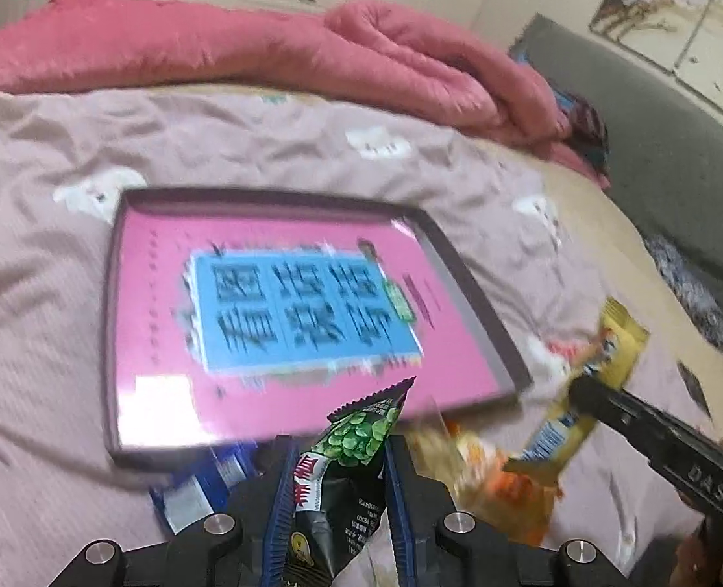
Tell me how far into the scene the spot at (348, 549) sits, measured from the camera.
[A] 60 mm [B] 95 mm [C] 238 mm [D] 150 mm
B

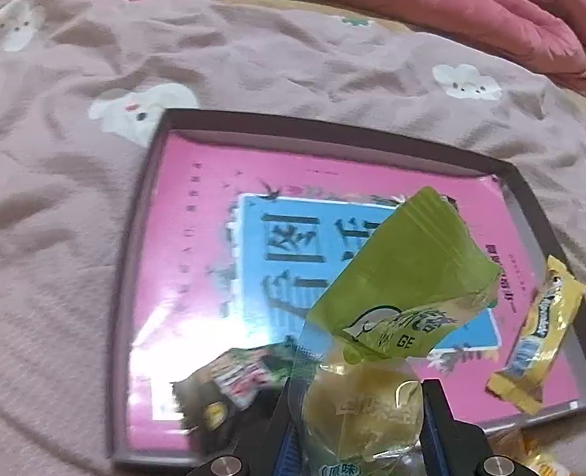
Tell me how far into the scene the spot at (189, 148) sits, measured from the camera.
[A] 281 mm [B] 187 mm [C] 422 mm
A

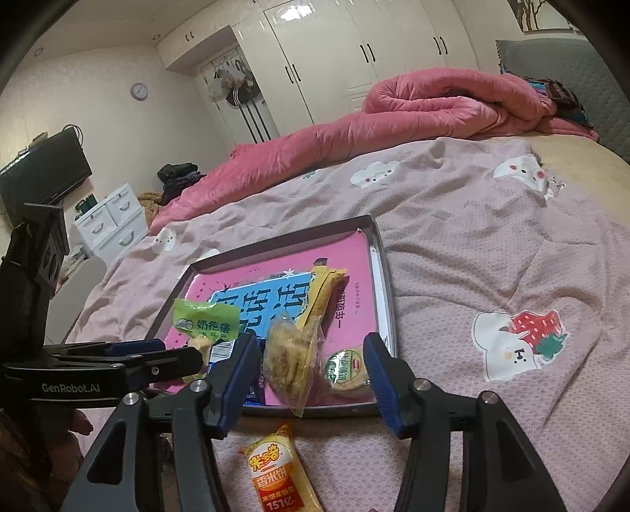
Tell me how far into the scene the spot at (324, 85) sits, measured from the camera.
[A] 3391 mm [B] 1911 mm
B

